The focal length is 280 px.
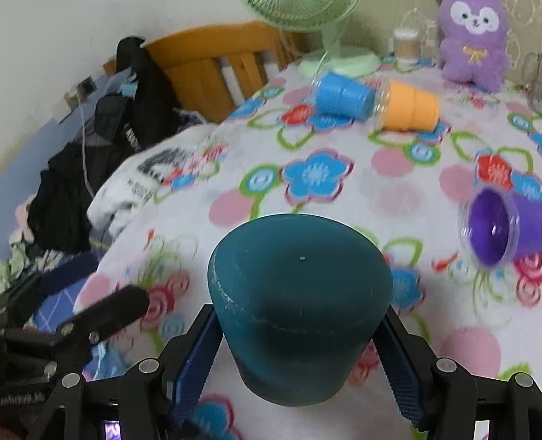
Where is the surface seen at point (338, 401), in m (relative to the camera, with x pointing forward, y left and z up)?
(0.176, -0.048, -0.135)

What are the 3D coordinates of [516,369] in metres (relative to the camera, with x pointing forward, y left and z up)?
(0.137, -0.194, -0.118)

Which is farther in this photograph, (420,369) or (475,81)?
(475,81)

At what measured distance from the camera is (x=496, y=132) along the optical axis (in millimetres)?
300

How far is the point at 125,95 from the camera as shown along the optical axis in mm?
820

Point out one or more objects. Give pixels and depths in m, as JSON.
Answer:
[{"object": "flowered table", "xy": [460, 161], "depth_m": 0.285}, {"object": "purple cup", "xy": [511, 230], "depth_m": 0.150}, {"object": "dark teal cup", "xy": [299, 308], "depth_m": 0.080}]

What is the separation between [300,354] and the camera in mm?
82

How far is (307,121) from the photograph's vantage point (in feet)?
1.34

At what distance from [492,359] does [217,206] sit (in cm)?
33.1

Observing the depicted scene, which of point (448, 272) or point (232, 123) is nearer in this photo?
point (448, 272)

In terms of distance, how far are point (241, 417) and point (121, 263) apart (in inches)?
9.68

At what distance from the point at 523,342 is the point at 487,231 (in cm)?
11.2

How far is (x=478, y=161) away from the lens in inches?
10.93

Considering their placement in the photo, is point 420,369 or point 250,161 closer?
point 420,369

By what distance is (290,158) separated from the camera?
364 mm

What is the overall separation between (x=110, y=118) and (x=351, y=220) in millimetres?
931

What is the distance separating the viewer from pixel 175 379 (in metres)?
0.07

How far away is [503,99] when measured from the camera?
347mm
